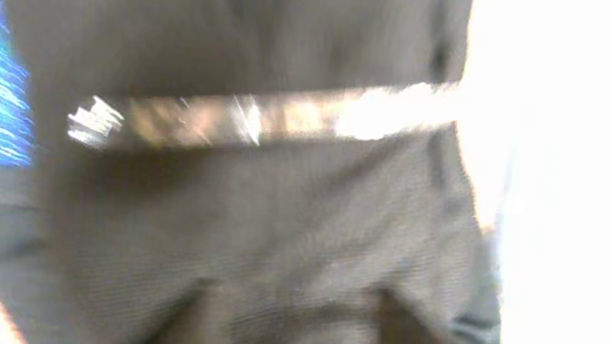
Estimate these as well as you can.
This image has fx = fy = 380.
If I'm looking through this camera, how far away is point (447,221)?
(1) 8.3 inches (2) 4.9 inches
(1) 8.3 inches

For this image, determine the depth of point (352,241).
(1) 7.3 inches (2) 3.9 inches
(1) 7.3 inches

Estimate the distance from the camera to point (334,149).
(1) 12.8 inches (2) 7.0 inches
(2) 7.0 inches

Where along the depth axis is point (330,213), counting from the camera?
(1) 4.4 inches (2) 7.0 inches
(2) 7.0 inches

What's the distance to point (358,214) from the camera position?
(1) 7.2 inches (2) 11.0 inches
(1) 7.2 inches

What distance separates point (155,69) from the camera?
(1) 3.2 inches (2) 5.8 inches (3) 10.8 inches
(2) 5.8 inches

Please tell me the depth of point (293,254) as seen from the camera.
(1) 4.1 inches (2) 12.0 inches (3) 7.0 inches
(3) 7.0 inches

